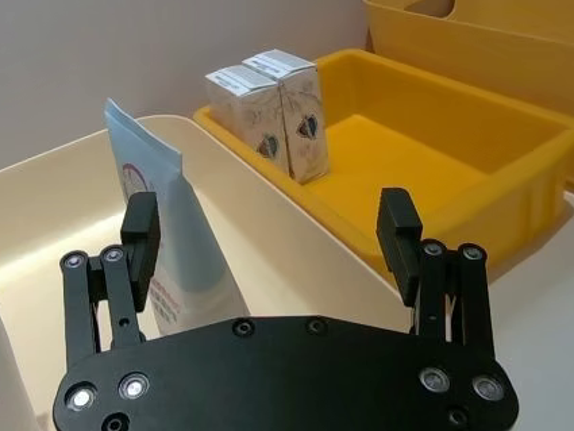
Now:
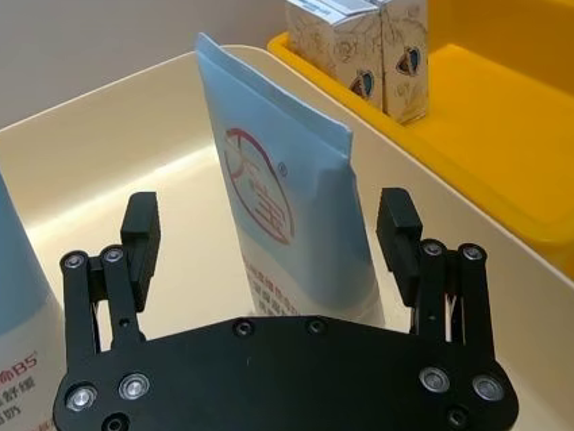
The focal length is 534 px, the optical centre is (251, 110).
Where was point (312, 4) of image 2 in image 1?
[226, 81]
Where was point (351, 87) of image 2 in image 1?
[258, 148]
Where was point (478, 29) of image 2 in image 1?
[374, 101]
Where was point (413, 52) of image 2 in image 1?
[311, 119]
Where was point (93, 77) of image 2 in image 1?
[42, 142]
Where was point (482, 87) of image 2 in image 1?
[376, 149]
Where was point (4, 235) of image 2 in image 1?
out of view
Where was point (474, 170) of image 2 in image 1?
[361, 216]
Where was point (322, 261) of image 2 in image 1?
[180, 251]
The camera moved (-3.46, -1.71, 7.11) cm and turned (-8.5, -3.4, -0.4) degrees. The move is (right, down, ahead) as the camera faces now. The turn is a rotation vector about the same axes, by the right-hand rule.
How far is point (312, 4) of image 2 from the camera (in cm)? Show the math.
Match in image 1: (226, 81)
Lens distortion: small
Without the rotation = (226, 81) rotated by (8.5, 3.4, 0.4) degrees = (258, 0)
Disparity in x = 258 - 312 = -54 px
Pixels from centre = 258 - 251 = 7 px
Depth = (focal length × move right - pixels from centre × move ahead) / disparity = (534 × (-3.46) - 7 × 7.11) / (-54) = (-1847.64 - 49.77) / (-54) = -1897.41 / (-54) = 35.1 cm
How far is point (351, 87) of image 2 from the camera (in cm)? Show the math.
Match in image 1: (258, 148)
Lens distortion: small
Without the rotation = (258, 148) rotated by (8.5, 3.4, 0.4) degrees = (290, 69)
Disparity in x = 290 - 351 = -61 px
Pixels from centre = 290 - 251 = 39 px
Depth = (focal length × move right - pixels from centre × move ahead) / disparity = (534 × (-3.46) - 39 × 7.11) / (-61) = (-1847.64 - 277.29) / (-61) = -2124.93 / (-61) = 34.8 cm
